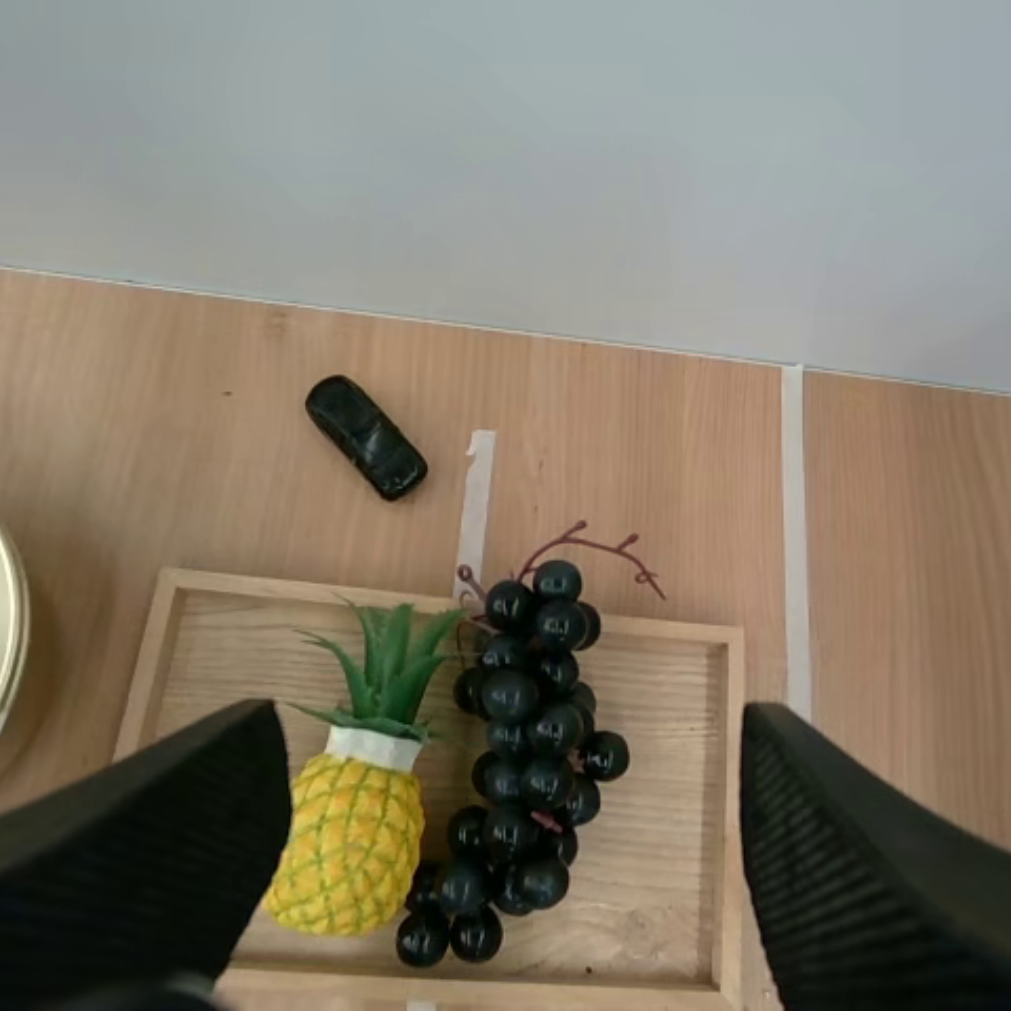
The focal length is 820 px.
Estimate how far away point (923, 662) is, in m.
0.412
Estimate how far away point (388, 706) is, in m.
0.317
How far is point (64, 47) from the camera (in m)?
0.279
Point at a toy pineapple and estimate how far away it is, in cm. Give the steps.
Pixel: (350, 858)
Edges: (331, 934), (388, 611)
Size in the image = sqrt((388 - 331)**2 + (934 - 611)**2) = 328 px
True size ~ 11.7 cm
Distance from the camera = focal length * true size / size in the image = 820 * 11.7 / 328 = 29.2 cm
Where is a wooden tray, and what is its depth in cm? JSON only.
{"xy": [645, 932], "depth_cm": 34.9}
